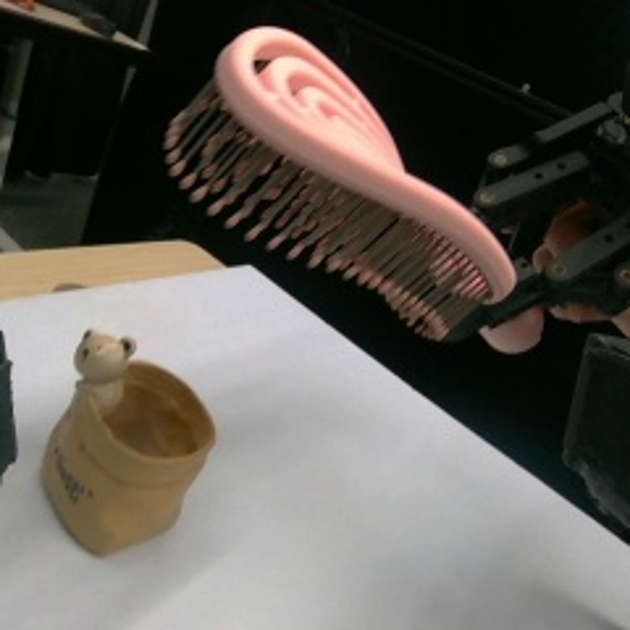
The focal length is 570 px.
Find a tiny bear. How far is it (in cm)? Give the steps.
Pixel: (101, 358)
Opposite edges: (92, 397), (109, 336)
Span in the image = √((109 - 92)² + (397 - 336)²) = 63 px
True span ≈ 3.2 cm
Distance from the camera = focal length · true span / span in the image = 570 · 3.2 / 63 = 29.0 cm
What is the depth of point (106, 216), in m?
1.755
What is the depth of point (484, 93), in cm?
120.7
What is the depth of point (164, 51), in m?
1.526
